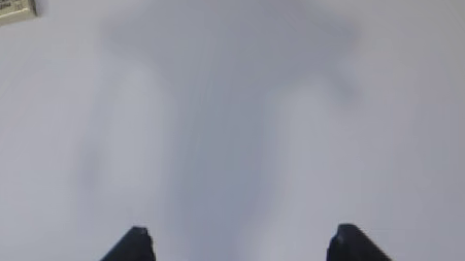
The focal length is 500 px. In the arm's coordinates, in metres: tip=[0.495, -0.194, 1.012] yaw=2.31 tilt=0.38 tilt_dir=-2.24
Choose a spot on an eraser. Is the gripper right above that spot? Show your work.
Eraser: pixel (8, 4)
Spot straight below the gripper: (252, 154)
Error right in the image ≈ -0.162 m
Error up in the image ≈ 0.102 m
Image right, in the arm's axes = (cos(yaw), sin(yaw)) = (cos(2.31), sin(2.31)) = (-0.674, 0.739)
Image up, in the arm's axes = (-sin(yaw), cos(yaw)) = (-0.739, -0.674)
Move = error right * image right + error up * image up = -0.162 * (-0.674, 0.739) + 0.102 * (-0.739, -0.674) = (0.034, -0.188) m
Target = tip + move = (0.495, -0.194) + (0.034, -0.188) = (0.529, -0.382) m
Length of the move = sqrt(0.034^2 + (-0.188)^2) = 0.191 m
Lined up (within 0.02 m)? 0.191 >= 0.02, so no
